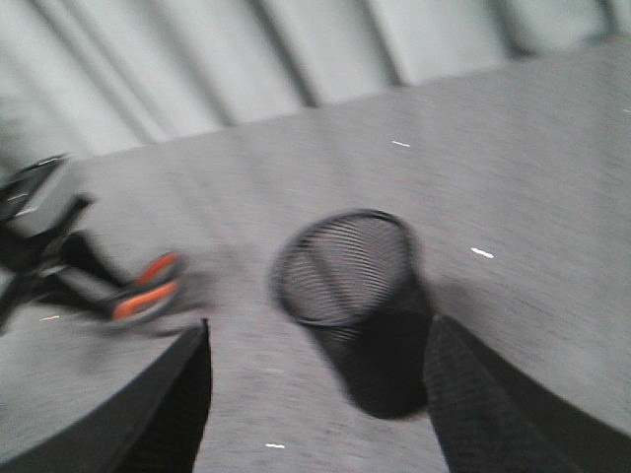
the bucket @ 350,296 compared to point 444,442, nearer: point 444,442
